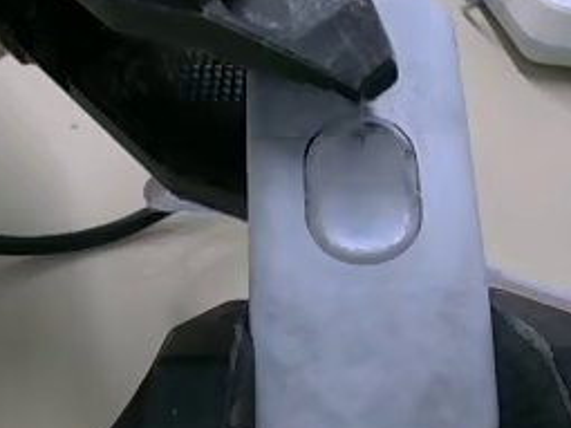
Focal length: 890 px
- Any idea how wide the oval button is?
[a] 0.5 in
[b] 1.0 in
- a
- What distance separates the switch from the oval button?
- 0.4 in
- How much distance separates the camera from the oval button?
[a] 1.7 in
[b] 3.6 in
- b
